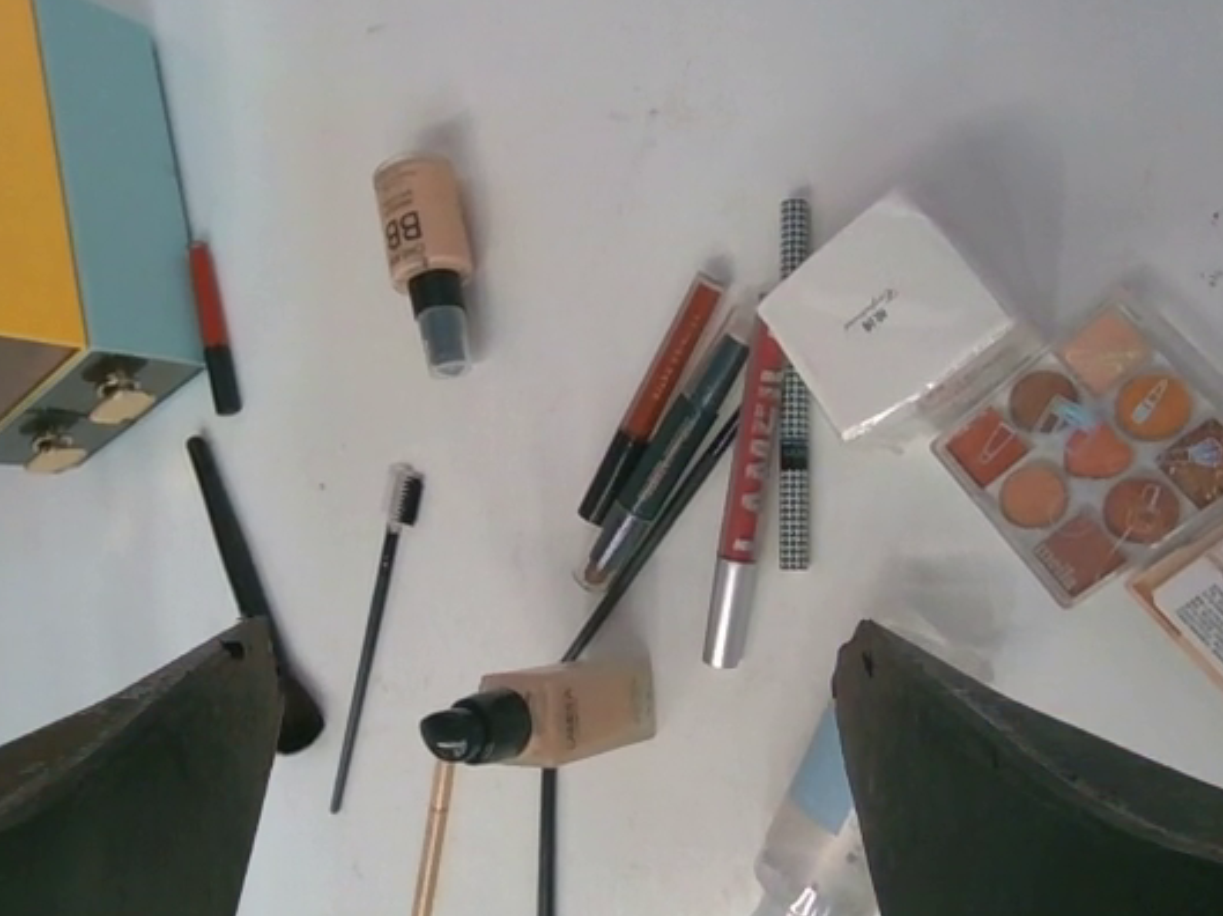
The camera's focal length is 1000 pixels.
<question>In a selfie-style mirrored version of this photo, is the reddish-pan palette on the left side?</question>
<answer>Yes.</answer>
<question>Pushing it away from the image centre, which direction does the reddish-pan palette go: left or right?</question>
<answer>Right.</answer>
